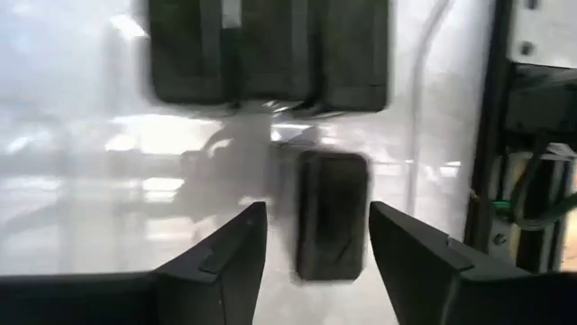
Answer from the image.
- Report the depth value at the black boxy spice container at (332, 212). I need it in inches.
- It's roughly 4.6 in from the lens.
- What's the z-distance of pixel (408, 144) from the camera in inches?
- Its depth is about 8.9 in.
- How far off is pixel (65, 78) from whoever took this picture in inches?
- Roughly 7.2 in.
